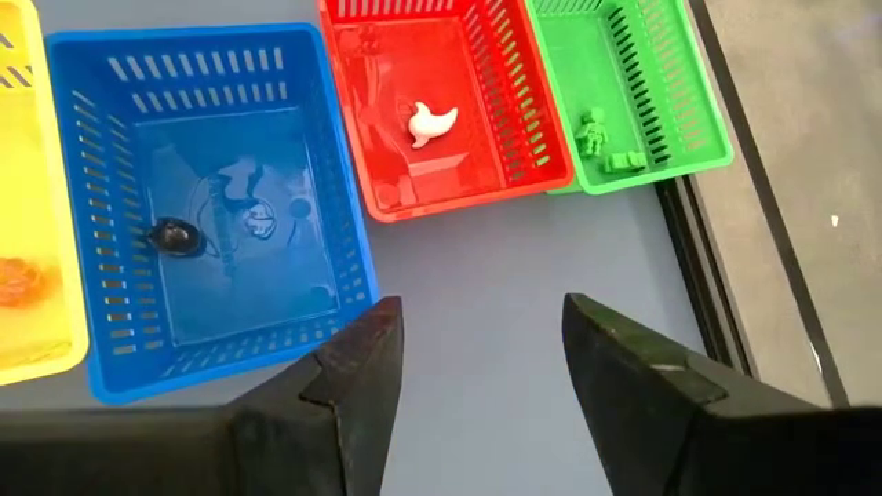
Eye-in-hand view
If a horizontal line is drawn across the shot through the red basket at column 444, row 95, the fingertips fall below it.
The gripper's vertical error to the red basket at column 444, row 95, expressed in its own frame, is 4.6 cm up.
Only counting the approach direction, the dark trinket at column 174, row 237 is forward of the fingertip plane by 11.2 cm.
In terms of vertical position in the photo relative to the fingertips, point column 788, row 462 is further down.
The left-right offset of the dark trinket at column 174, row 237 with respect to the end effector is 14.1 cm to the left.
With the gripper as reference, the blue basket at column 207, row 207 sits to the left.
